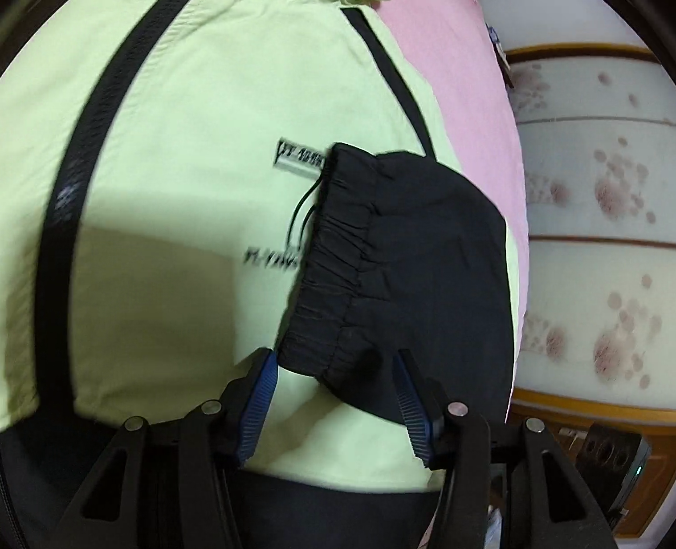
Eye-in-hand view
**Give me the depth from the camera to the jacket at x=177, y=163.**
7 centimeters

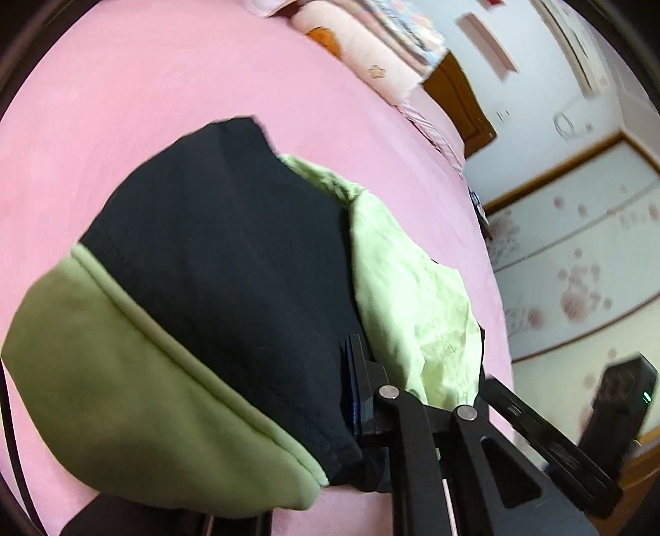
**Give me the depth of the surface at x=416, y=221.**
42 centimeters

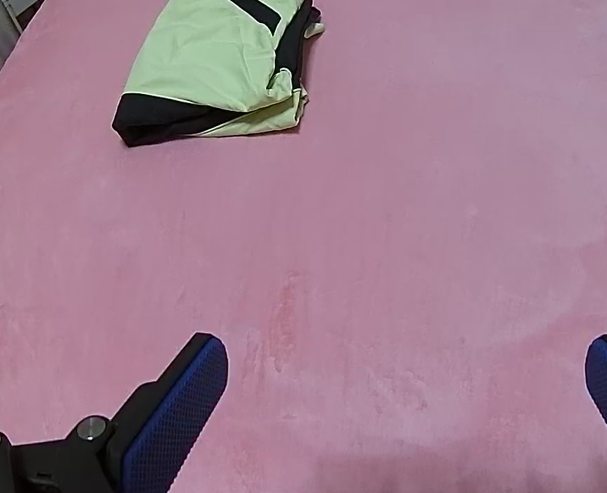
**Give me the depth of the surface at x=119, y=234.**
51 centimeters

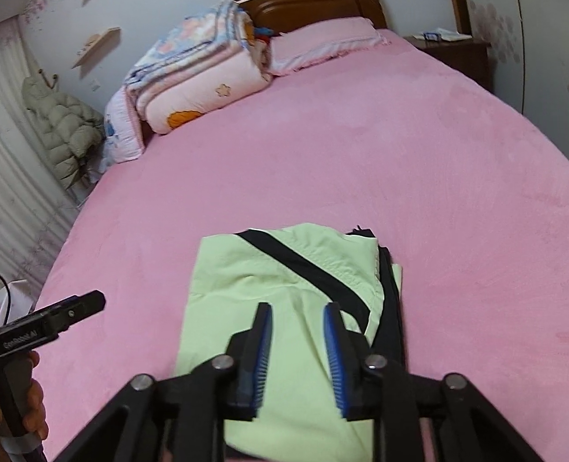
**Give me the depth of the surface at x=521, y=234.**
25 centimeters

